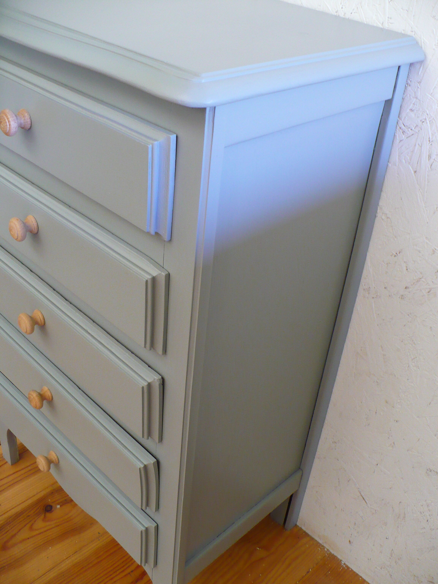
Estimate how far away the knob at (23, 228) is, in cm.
88.7
